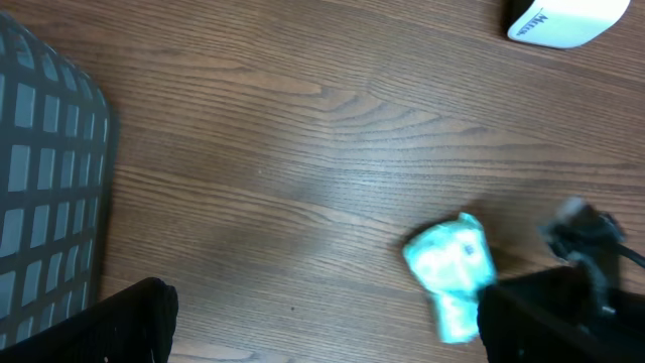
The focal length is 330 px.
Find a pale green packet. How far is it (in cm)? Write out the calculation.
Location: (446, 255)
Opposite edges: (430, 292), (493, 264)
Span in pixels = sqrt((493 - 430)^2 + (292 - 264)^2) = 69 px
Physical span: about 7.3 cm
Depth = focal length * physical span / span in pixels = 330 * 7.3 / 69 = 34.9 cm
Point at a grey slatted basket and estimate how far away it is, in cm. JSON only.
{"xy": [58, 124], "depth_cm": 21.4}
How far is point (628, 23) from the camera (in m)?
0.37
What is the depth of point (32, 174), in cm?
19.5
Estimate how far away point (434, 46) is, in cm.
35.1
